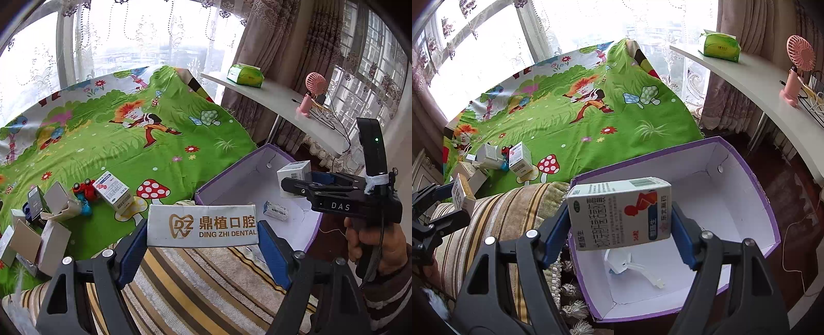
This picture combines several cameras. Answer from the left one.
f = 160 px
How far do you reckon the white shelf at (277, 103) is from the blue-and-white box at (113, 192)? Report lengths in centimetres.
Roughly 60 cm.
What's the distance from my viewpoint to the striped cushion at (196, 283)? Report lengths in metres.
Approximately 0.13 m.
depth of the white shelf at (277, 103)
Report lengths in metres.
Roughly 0.51 m from the viewpoint.
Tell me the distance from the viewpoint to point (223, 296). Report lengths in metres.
Maybe 0.12 m.
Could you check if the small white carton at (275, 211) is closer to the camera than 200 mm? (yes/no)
No.
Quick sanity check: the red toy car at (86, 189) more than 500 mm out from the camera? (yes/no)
No.
